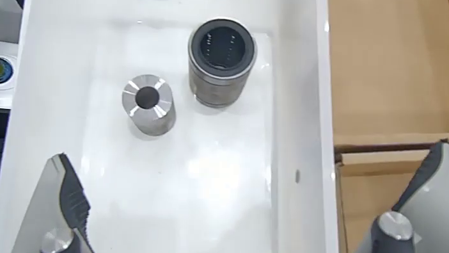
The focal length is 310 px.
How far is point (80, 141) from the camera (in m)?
0.26
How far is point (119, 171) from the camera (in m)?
0.26
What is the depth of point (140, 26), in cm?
29.5
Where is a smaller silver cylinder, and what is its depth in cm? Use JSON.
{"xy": [146, 97], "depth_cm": 23.4}
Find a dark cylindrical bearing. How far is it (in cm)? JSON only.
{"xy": [220, 47], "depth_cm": 24.1}
